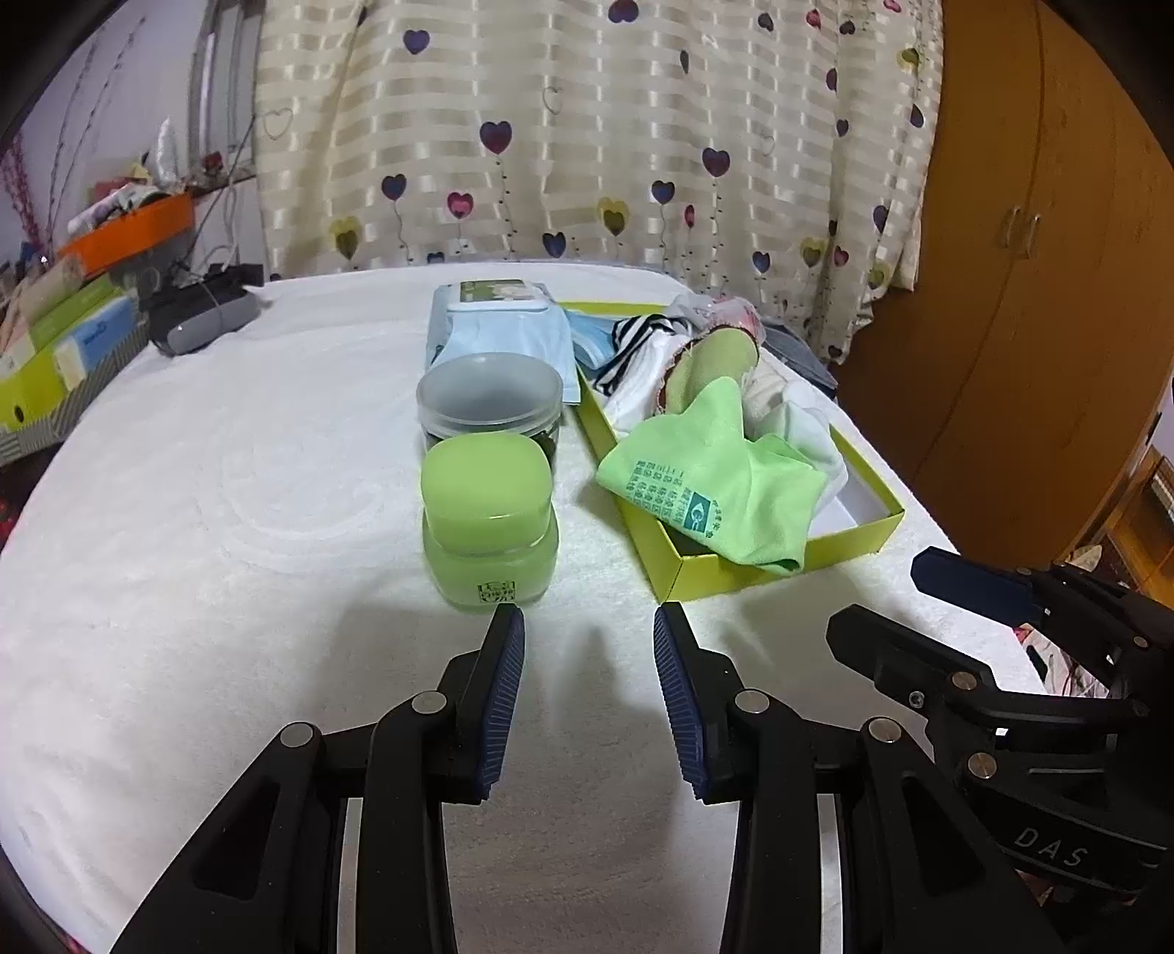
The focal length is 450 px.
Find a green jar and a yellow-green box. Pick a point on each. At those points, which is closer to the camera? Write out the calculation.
Green jar: at (491, 528), depth ≈ 14.8 cm
Yellow-green box: at (682, 571), depth ≈ 17.5 cm
Depths: 14.8 < 17.5
Closer: green jar
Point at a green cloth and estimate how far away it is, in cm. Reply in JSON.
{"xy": [735, 494], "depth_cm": 18.8}
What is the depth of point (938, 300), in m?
0.69
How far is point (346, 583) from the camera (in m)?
0.18
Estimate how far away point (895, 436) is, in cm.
89.3
